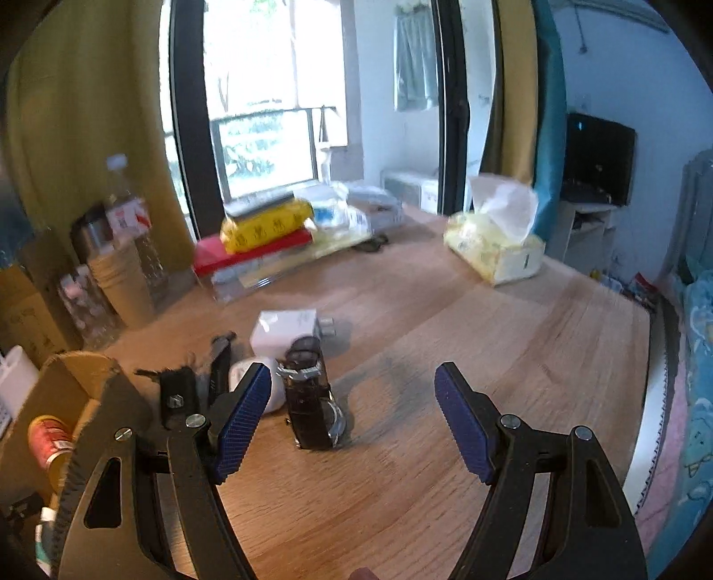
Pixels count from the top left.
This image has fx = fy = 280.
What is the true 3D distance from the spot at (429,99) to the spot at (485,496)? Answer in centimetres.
183.1 centimetres

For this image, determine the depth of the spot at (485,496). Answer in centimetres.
12.2 centimetres

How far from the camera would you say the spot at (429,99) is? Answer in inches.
52.8 inches

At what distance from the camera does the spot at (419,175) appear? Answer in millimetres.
2140 millimetres

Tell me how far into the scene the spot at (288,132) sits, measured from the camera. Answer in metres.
1.889 metres

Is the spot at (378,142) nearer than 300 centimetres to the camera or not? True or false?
true

